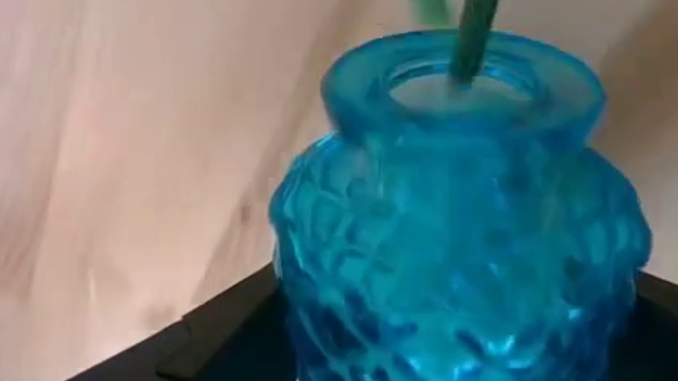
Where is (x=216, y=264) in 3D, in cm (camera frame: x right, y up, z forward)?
(-3.4, -2.1, 14.7)

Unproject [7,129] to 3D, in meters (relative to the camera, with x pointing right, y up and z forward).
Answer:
(-0.085, 0.016, 0.140)

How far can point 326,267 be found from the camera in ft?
0.230

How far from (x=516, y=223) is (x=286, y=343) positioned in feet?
0.150

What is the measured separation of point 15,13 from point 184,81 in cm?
4.0

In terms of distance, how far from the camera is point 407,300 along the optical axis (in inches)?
2.56

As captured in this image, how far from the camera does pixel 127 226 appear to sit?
148 mm

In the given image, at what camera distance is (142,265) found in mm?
156

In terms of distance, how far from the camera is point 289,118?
11.5 centimetres

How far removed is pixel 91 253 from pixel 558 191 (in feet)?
0.453

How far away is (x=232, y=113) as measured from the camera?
119 mm

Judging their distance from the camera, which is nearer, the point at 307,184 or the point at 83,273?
the point at 307,184

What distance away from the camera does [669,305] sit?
7.2 cm

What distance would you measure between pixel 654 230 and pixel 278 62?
0.089 meters

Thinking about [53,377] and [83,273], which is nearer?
[83,273]

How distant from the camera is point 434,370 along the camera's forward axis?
0.065m

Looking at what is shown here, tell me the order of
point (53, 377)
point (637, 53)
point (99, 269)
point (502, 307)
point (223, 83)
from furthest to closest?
point (53, 377), point (99, 269), point (223, 83), point (637, 53), point (502, 307)
